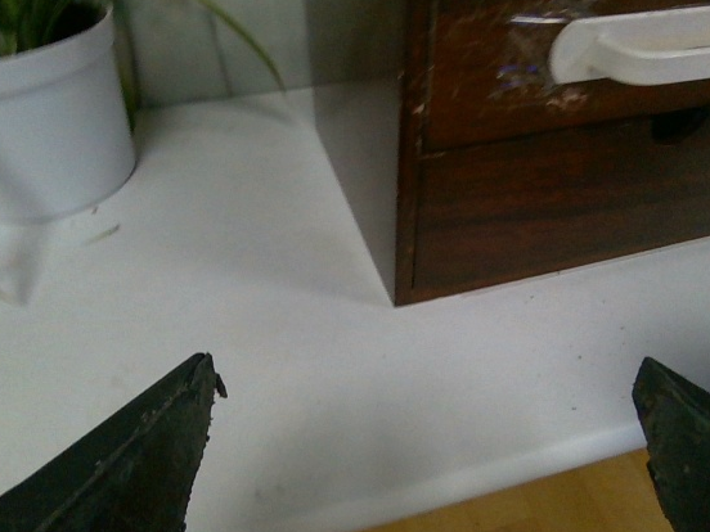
(1) Let me know the depth of the spot at pixel (537,168).
Solution: 284 millimetres.
(2) Using depth, how far is the spot at pixel (157,451) from the spot at pixel (647,81)?
Solution: 244 millimetres.
(3) I need to know which of the spot at pixel (647,81) and the spot at pixel (417,323) is farther from the camera.
Solution: The spot at pixel (417,323).
(4) Guess how far the spot at pixel (157,451) is from the lens.
Solution: 78 millimetres.
(5) depth from camera for the spot at pixel (535,416)
Solution: 278 millimetres.
(6) Give the depth of the spot at pixel (473,186) relative to the camera.
Solution: 281 millimetres.
(7) Does the spot at pixel (665,391) lie beyond 39 millimetres of the camera? Return a boolean.
Solution: True
